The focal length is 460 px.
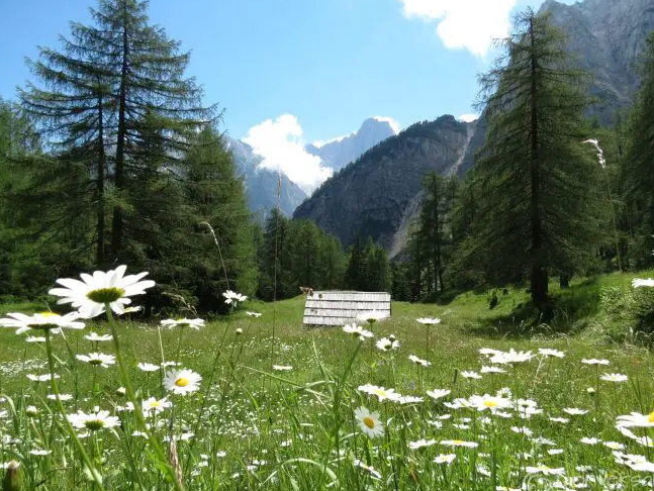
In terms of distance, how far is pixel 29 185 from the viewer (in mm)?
16163

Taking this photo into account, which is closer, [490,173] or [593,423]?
[593,423]

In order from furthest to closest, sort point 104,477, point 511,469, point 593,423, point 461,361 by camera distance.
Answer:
1. point 461,361
2. point 593,423
3. point 511,469
4. point 104,477

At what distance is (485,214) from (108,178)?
14130mm

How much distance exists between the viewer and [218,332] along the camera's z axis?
36.4ft

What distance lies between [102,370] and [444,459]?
6170 millimetres

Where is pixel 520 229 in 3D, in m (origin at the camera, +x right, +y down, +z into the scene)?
(6.77, -0.55, 15.98)

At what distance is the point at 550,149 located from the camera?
1532 centimetres

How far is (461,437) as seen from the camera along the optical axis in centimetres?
191

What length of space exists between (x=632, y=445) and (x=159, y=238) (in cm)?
1752

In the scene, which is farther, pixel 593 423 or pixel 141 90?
pixel 141 90

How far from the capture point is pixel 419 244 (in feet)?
158

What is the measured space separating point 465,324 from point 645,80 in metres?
17.8

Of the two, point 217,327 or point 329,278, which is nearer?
point 217,327

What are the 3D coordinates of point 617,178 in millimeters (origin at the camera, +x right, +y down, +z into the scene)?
(16396, -3794, 25754)

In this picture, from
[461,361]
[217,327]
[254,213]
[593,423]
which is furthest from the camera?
[254,213]

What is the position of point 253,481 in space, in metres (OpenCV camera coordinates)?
(-0.24, 0.76, 1.48)

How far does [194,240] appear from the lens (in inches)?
751

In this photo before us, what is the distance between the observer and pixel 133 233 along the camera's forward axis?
17936 millimetres

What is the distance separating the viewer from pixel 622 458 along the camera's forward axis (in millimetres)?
1756

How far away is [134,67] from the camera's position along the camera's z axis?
1745 centimetres

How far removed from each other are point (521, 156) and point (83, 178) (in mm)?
15670

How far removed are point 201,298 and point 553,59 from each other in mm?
20831
